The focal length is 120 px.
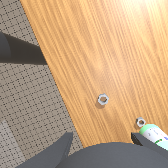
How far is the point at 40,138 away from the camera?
3.275ft

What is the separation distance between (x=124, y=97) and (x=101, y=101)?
4.9 cm

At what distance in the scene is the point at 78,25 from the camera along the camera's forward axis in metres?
0.23

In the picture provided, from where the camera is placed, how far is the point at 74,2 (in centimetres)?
22.1

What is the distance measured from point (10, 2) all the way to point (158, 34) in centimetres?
103.0

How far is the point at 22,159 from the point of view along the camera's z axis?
1.04m

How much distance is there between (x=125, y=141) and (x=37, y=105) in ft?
2.76

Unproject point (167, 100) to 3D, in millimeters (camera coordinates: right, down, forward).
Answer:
(169, 33, 230)

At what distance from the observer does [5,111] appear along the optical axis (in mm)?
990

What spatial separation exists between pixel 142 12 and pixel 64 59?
0.17m

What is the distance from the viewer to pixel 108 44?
225 mm

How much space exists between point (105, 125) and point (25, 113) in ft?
2.94

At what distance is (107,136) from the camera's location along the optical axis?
251 millimetres

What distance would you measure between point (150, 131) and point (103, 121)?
0.09 metres

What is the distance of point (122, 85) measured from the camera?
9.18 inches

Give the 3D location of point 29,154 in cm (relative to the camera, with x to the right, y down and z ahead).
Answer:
(-44.5, 57.5, 102.6)

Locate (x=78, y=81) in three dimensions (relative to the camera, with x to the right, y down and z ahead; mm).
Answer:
(-10, -5, 240)

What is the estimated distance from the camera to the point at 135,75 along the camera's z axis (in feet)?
0.75
